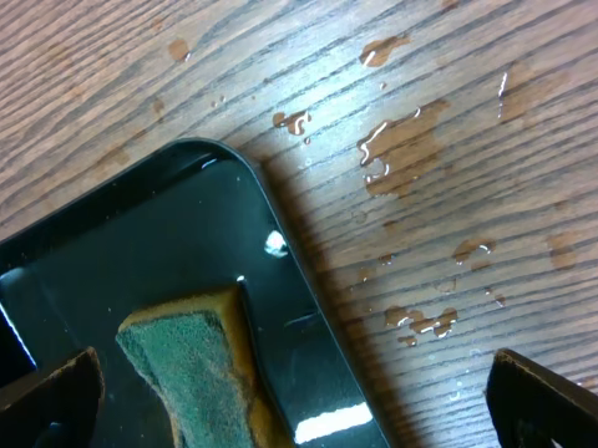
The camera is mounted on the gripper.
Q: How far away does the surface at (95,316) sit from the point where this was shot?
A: About 21.5 centimetres
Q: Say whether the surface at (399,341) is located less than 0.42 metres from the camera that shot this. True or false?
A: True
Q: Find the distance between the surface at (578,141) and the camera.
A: About 16.2 centimetres
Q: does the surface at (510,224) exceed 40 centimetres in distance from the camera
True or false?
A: False
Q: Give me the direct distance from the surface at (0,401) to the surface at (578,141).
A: About 19.8 centimetres
